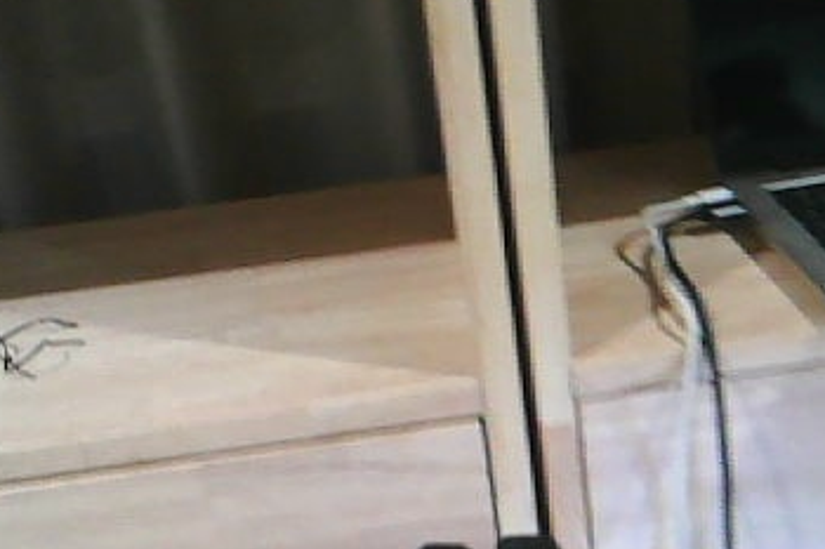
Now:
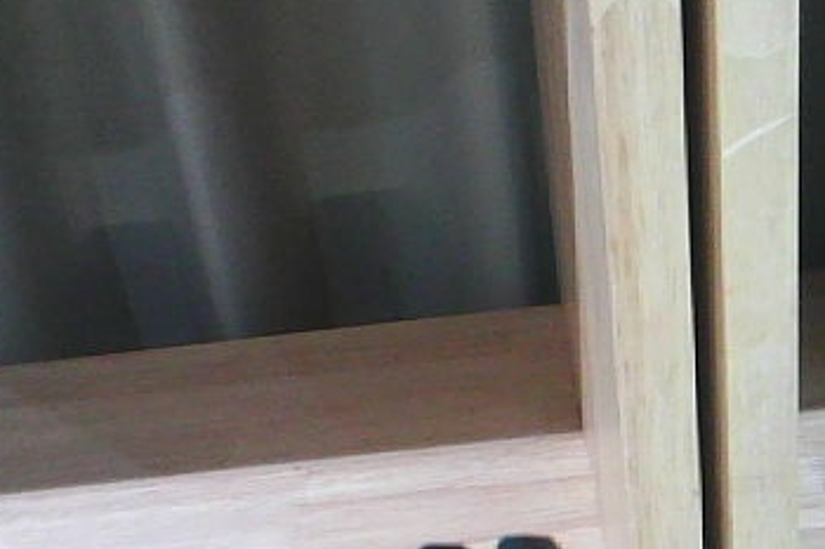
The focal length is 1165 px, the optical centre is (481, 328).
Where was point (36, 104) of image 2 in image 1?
[41, 33]
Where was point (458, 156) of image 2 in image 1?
[365, 72]
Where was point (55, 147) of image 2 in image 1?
[55, 67]
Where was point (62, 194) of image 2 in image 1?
[60, 104]
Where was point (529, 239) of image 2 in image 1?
[421, 135]
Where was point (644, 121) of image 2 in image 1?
out of view
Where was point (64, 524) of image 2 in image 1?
[92, 305]
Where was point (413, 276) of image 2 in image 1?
[334, 167]
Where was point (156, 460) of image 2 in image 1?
[152, 272]
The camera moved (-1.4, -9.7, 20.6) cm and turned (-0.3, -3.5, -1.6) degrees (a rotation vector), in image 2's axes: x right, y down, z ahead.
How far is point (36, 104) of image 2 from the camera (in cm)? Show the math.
Match in image 1: (41, 33)
Lens distortion: small
With the camera's turn undone = (41, 33) rotated by (0.3, 3.5, 1.6) degrees = (128, 22)
Parallax in x = 128 - 36 = 92 px
Pixels from centre = 128 - 481 = -353 px
Depth = (focal length * move right - pixels from centre * move ahead) / parallax = (1165 * (-1.4) - (-353) * 20.6) / 92 = (-1631 - (-7271.8)) / 92 = 5640.8 / 92 = 61.3 cm
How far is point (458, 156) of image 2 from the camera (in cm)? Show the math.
Match in image 1: (365, 72)
Lens distortion: small
With the camera's turn undone = (365, 72) rotated by (0.3, 3.5, 1.6) degrees = (444, 64)
Parallax in y = 64 - 156 = -92 px
Pixels from centre = 64 - 328 = -264 px
Depth = (focal length * move down - pixels from centre * move ahead) / parallax = (1165 * (-9.7) - (-264) * 20.6) / (-92) = (-11300.5 - (-5438.4)) / (-92) = -5862.1 / (-92) = 63.7 cm
